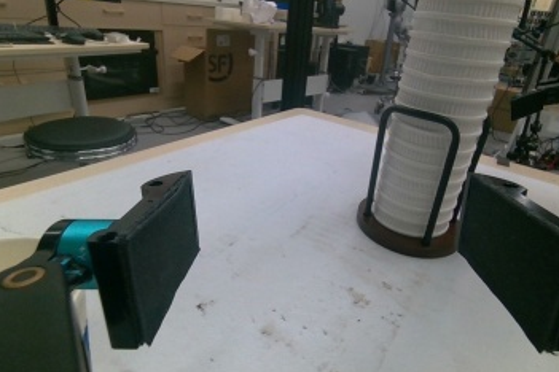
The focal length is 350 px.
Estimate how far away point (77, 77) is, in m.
1.65
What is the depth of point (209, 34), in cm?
236.0
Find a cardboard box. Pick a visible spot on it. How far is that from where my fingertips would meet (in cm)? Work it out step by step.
Where the fingertips would meet: at (325, 210), depth ≈ 11.4 cm
Cardboard box: at (217, 64), depth ≈ 248.6 cm
Forward = object depth - fingertip depth = 248.6 - 11.4 = 237.2 cm
Right of the fingertips ≈ -57.9 cm
Down from the fingertips ≈ -89.4 cm
Total distance = √(forward² + right² + down²) = √(237.2² + (-57.9)² + (-89.4)²) = 260.0 cm
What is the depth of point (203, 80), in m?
2.50
